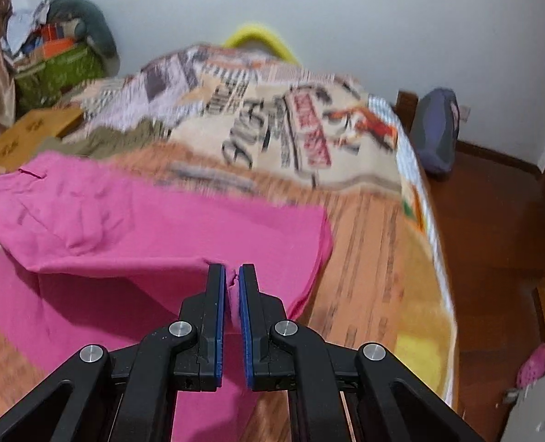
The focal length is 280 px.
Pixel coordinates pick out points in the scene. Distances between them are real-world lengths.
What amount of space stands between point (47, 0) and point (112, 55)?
0.63m

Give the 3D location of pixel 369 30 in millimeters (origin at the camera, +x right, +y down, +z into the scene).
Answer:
(540, -946, 1144)

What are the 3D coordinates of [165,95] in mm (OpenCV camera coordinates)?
(-254, -311, 611)

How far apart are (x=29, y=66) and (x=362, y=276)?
6.122ft

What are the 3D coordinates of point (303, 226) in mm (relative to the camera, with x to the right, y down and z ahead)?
(34, 6, 314)

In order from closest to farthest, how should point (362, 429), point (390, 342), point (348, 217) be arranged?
1. point (362, 429)
2. point (390, 342)
3. point (348, 217)

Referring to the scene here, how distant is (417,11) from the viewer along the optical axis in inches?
39.41

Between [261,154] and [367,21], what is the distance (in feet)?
4.03

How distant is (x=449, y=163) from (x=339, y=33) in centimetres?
85.3

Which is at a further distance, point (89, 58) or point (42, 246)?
point (89, 58)

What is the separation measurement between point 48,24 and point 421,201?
6.534 ft

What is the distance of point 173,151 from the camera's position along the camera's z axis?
0.39 metres

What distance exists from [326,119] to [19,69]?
5.937 ft

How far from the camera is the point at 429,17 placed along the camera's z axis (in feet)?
3.29

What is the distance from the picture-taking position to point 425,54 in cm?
116.2

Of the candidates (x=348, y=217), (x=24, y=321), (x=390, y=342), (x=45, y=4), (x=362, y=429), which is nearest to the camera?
(x=362, y=429)

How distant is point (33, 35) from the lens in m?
1.00

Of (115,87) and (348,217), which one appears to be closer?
(348,217)

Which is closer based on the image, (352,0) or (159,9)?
(352,0)

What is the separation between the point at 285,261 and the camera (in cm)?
25.9

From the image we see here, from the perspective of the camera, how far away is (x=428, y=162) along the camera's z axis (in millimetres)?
1230

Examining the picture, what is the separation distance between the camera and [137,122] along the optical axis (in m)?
0.59

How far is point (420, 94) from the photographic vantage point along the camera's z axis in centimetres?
133.6
